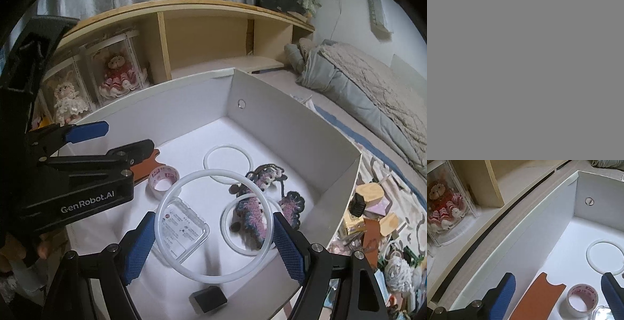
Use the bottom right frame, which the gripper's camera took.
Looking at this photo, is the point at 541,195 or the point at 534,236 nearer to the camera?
the point at 534,236

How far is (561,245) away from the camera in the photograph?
262mm

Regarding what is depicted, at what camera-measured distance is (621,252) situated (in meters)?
0.225

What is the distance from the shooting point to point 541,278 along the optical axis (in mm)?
209

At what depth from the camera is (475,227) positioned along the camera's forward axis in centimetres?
36.9

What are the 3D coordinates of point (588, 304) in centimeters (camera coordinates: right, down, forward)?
(8.2, 9.1, 16.8)

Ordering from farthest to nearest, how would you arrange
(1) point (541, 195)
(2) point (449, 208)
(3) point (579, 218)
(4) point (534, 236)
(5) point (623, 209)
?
(1) point (541, 195), (2) point (449, 208), (3) point (579, 218), (5) point (623, 209), (4) point (534, 236)

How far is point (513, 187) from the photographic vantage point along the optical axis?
48.7 centimetres

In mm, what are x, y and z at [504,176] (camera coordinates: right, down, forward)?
(-111, -290, 616)

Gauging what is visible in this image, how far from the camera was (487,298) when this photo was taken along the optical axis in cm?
8.5

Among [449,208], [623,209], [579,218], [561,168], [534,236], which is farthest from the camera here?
[561,168]

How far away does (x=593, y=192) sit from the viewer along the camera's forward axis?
0.250m

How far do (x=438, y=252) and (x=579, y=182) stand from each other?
39.1 centimetres

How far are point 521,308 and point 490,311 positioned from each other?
0.368 feet

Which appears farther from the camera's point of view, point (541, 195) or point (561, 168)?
point (561, 168)

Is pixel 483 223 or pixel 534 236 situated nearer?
pixel 534 236

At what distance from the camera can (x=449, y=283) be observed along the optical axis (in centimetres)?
30.0

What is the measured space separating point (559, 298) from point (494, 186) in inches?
12.14

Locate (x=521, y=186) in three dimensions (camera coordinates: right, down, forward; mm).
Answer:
(-18, -189, 480)

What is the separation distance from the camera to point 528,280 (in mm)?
200

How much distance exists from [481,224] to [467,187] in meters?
0.153

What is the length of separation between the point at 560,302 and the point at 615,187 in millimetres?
226

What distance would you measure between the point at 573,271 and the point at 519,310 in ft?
0.358
